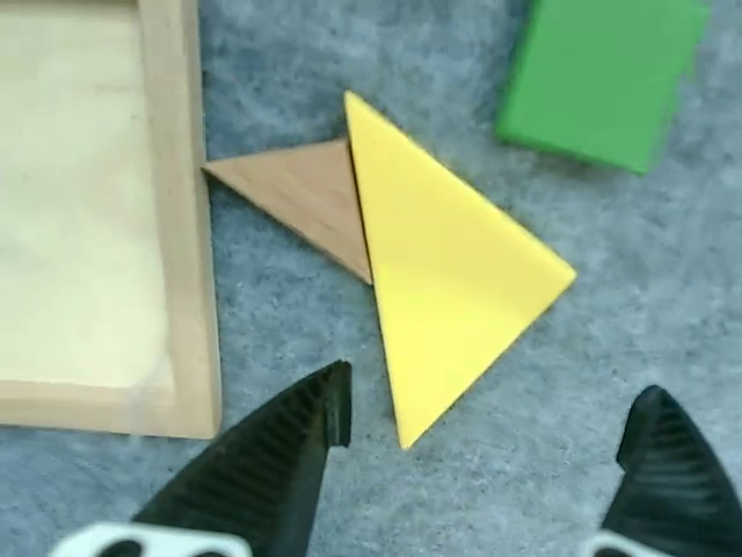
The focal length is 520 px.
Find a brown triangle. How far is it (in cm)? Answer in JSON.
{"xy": [302, 197], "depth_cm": 12.2}
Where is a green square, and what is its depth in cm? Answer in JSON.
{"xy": [598, 76], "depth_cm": 11.0}
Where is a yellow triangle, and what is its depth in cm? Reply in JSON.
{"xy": [446, 280], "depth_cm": 13.1}
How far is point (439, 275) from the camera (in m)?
0.130
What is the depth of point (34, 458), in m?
0.164
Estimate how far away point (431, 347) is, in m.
0.138
